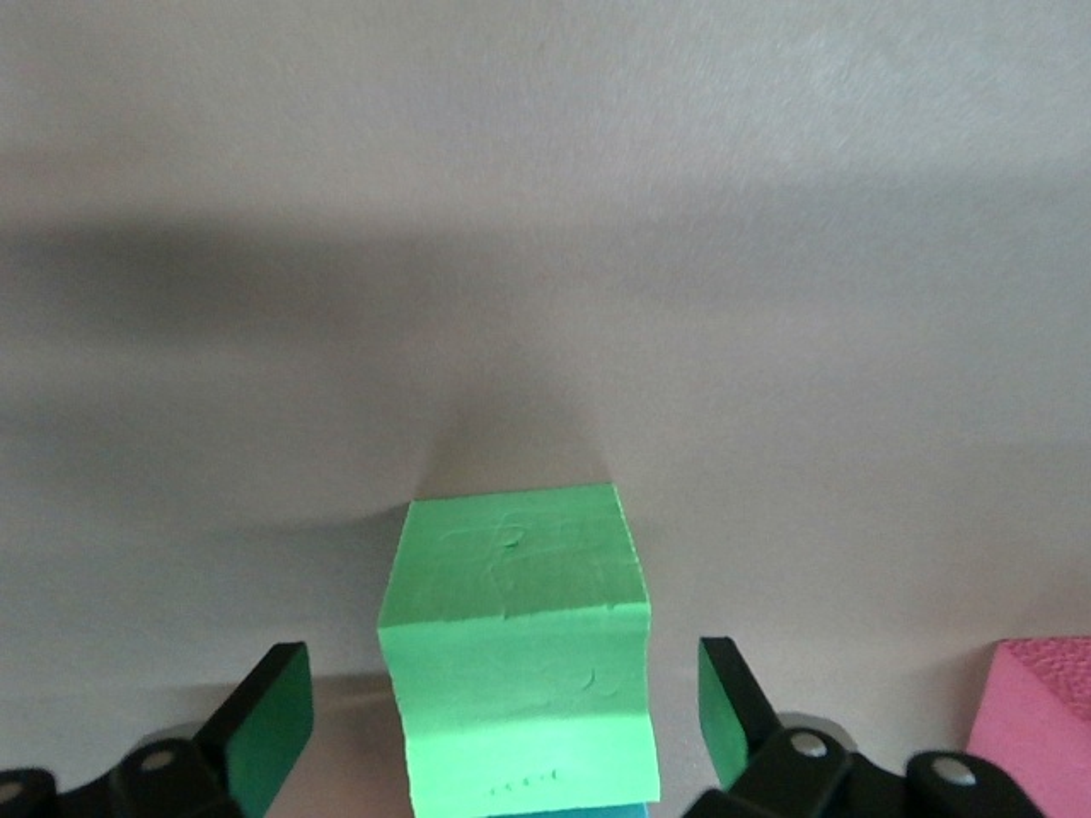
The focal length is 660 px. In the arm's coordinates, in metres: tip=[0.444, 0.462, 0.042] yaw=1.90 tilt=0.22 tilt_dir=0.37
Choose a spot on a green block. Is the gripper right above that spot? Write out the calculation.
Green block: at (520, 639)
Spot straight below the gripper: (506, 651)
Offset right in the picture ≈ 0.004 m
Offset up in the picture ≈ 0.015 m
Picture right, in the arm's axes = (cos(yaw), sin(yaw)) = (cos(1.90), sin(1.90)) = (-0.323, 0.946)
Picture up, in the arm's axes = (-sin(yaw), cos(yaw)) = (-0.946, -0.323)
Move = offset right × picture right + offset up × picture up = 0.004 × (-0.323, 0.946) + 0.015 × (-0.946, -0.323) = (-0.015, -0.001) m
Target = tip + move = (0.444, 0.462) + (-0.015, -0.001) = (0.429, 0.461) m
Length of the move = √((-0.015)² + (-0.001)²) = 0.015 m
Lined up (within 0.02 m)? 0.015 < 0.02, so yes
